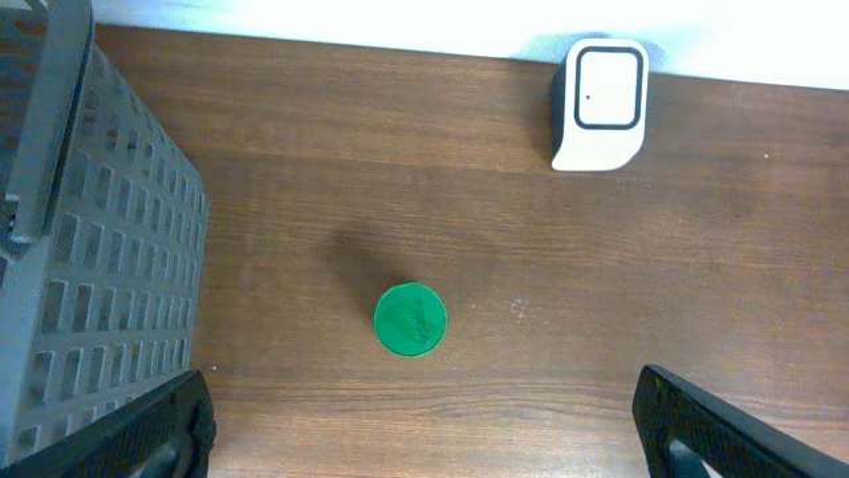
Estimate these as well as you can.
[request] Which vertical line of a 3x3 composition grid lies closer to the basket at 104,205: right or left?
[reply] Left
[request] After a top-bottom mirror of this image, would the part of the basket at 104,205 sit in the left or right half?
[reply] Left
